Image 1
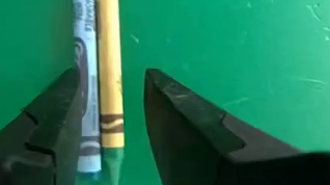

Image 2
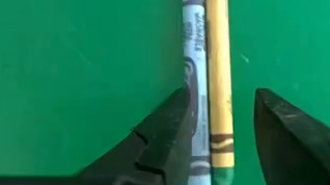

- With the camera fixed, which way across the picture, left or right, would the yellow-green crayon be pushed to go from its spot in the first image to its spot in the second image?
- right
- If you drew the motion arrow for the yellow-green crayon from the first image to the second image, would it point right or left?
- right
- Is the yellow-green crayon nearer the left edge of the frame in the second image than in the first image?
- no
